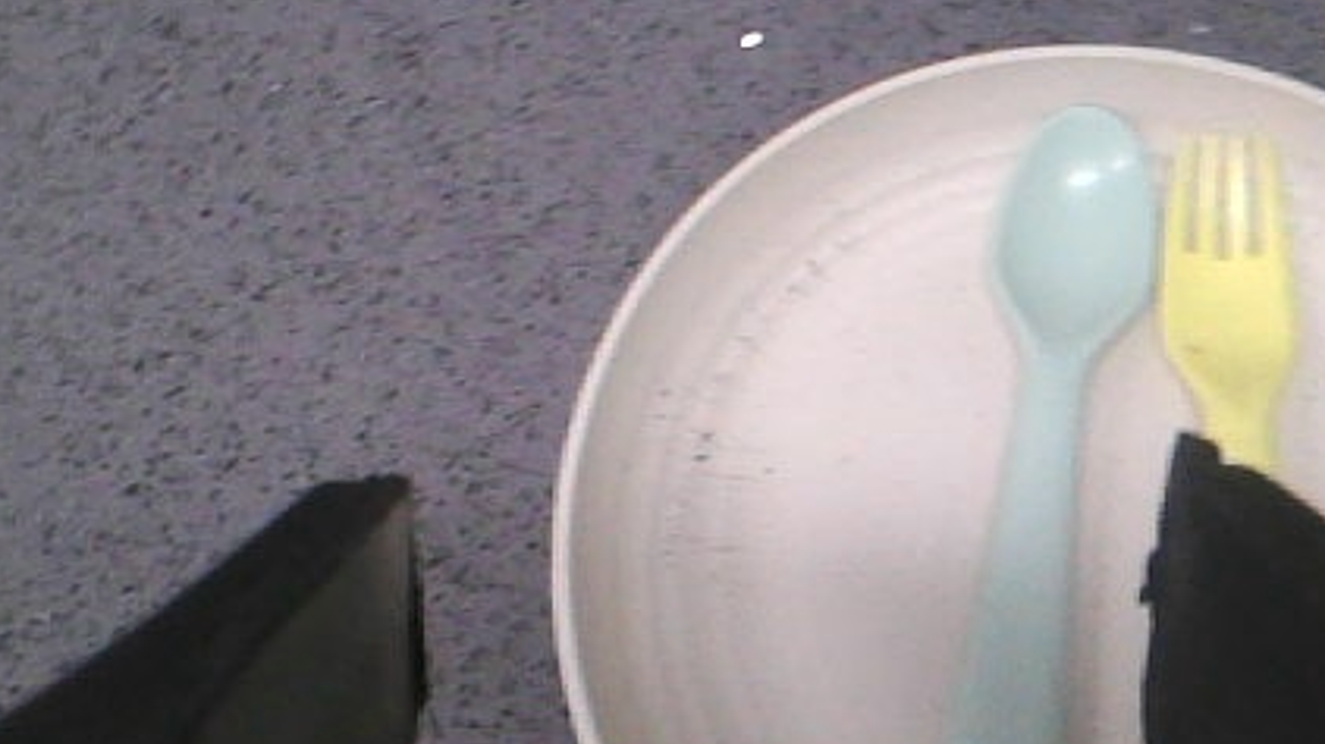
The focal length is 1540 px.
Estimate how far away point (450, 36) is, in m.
0.367
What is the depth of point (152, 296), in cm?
34.1
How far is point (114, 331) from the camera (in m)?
0.337
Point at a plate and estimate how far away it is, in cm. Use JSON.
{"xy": [777, 485], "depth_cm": 30.5}
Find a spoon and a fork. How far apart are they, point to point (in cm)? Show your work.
Spoon: pixel (1075, 233), depth ≈ 31.4 cm
Fork: pixel (1229, 280), depth ≈ 30.9 cm
Gap across the image ≈ 3.1 cm
Depth gap = 31.4 − 30.9 = 0.5 cm
Straight-line distance = √(gap across the image² + depth gap²) = √(3.1² + 0.5²) = 3.1 cm
